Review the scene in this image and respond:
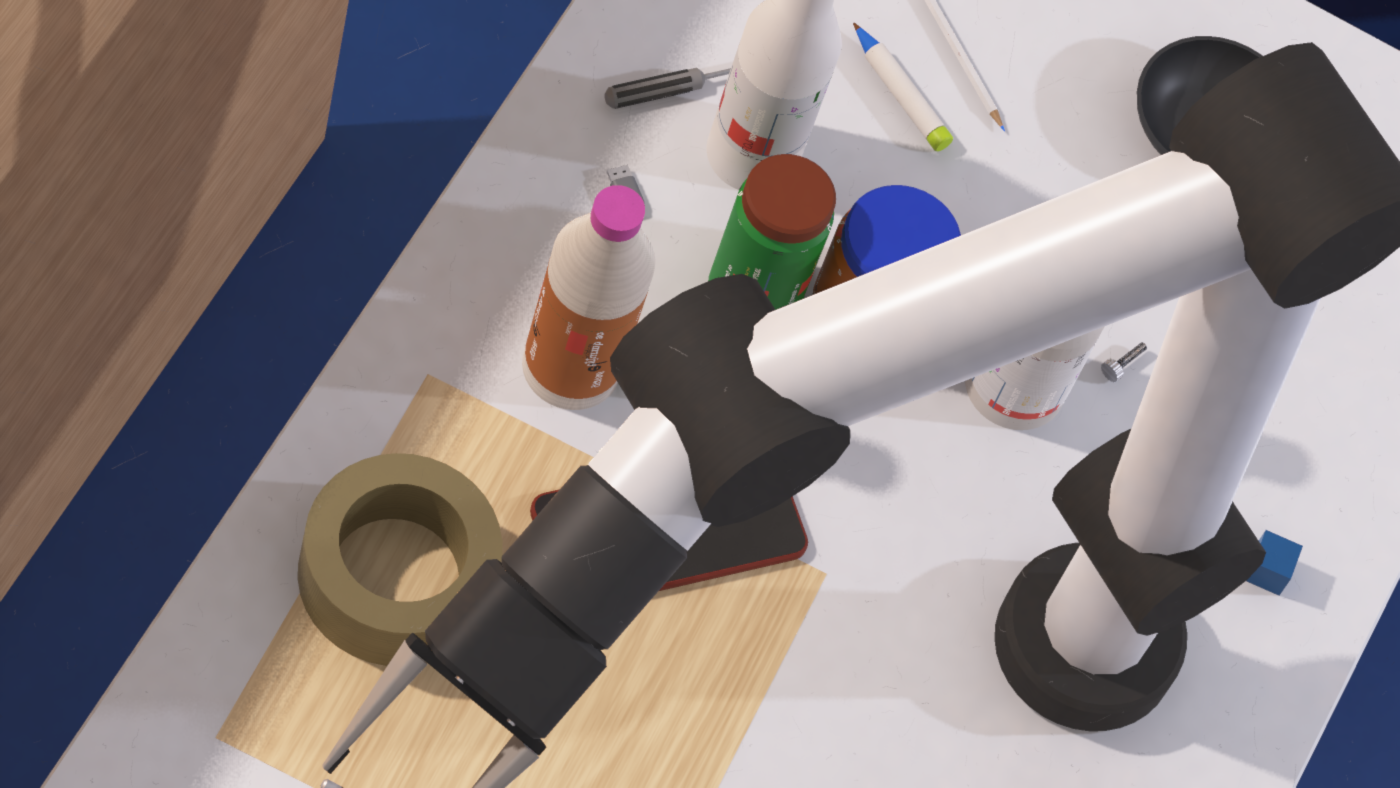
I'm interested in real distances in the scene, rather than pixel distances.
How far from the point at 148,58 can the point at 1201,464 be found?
3.171 ft

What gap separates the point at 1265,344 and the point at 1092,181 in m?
0.625

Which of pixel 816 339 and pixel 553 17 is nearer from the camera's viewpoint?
pixel 816 339

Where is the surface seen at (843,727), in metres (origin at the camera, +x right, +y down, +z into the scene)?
(0.085, 0.198, 2.507)

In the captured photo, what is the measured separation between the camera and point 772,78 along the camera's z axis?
100.38 inches

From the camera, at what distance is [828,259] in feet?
8.482

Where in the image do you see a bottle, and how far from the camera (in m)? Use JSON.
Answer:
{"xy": [589, 301], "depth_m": 2.454}

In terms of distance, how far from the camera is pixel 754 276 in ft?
8.394

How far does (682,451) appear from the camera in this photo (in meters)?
2.063

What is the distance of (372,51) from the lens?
143.48 inches

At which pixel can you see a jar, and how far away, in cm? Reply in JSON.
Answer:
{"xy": [778, 227], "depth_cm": 251.1}

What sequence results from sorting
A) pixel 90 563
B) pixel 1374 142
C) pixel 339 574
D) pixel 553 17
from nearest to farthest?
pixel 1374 142 → pixel 339 574 → pixel 90 563 → pixel 553 17

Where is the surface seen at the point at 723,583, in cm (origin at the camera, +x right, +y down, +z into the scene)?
(1.4, 11.4, 253.7)

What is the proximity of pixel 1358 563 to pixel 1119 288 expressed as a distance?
66.6cm

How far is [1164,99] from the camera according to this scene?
9.003ft

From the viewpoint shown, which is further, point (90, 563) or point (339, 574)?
point (90, 563)

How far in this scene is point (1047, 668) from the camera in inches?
98.74

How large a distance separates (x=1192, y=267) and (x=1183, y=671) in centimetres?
61.5

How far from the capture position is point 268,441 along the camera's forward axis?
345.6 centimetres
